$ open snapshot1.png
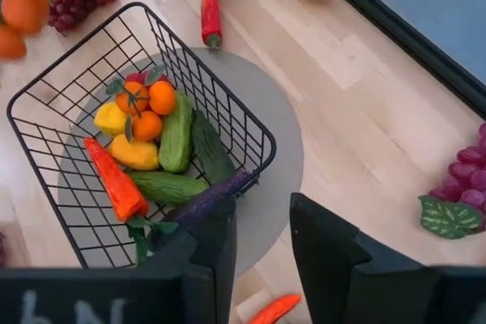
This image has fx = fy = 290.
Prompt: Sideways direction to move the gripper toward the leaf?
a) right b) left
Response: a

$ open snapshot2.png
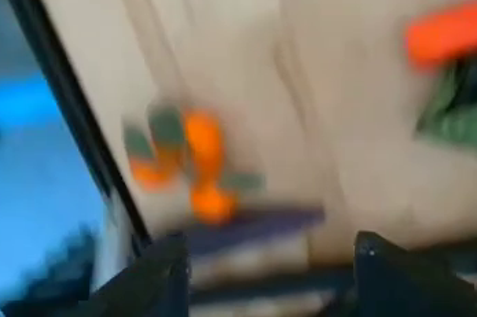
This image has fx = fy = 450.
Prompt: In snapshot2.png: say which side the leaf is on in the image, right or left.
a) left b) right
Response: a

